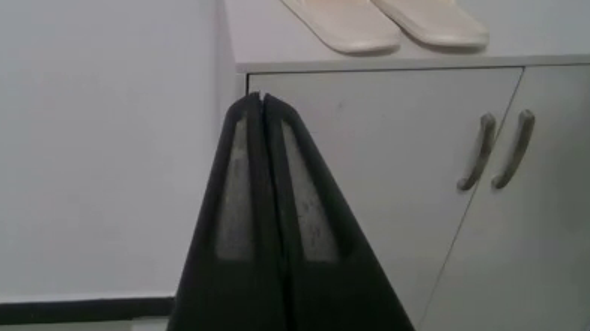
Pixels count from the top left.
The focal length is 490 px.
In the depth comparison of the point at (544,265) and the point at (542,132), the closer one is the point at (542,132).
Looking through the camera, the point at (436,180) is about five hundred ten millimetres away.
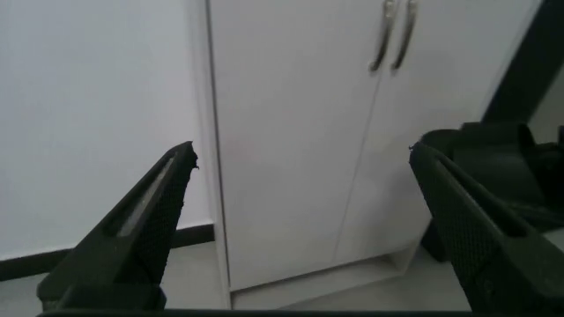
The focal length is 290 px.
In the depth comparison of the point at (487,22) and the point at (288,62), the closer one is the point at (288,62).
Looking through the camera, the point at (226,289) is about five hundred eighty-six millimetres away.
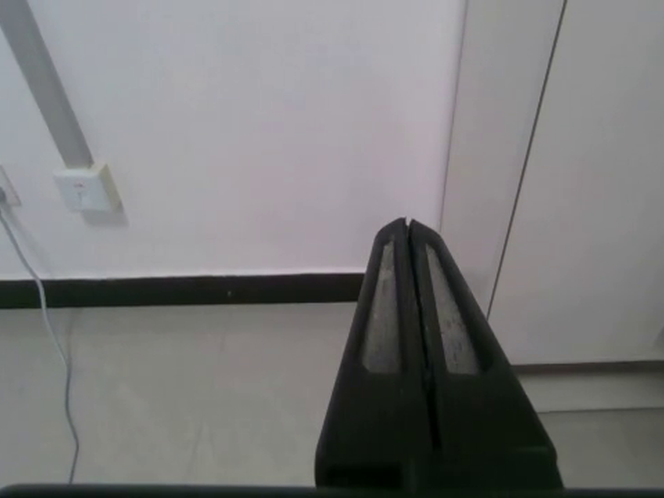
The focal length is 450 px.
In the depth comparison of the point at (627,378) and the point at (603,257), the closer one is the point at (603,257).
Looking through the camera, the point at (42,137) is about six hundred fifty-four millimetres away.
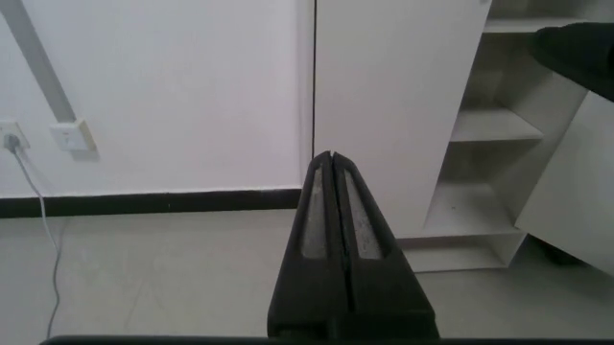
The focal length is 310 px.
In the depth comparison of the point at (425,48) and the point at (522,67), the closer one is the point at (425,48).
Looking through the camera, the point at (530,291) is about seven hundred thirty-one millimetres away.
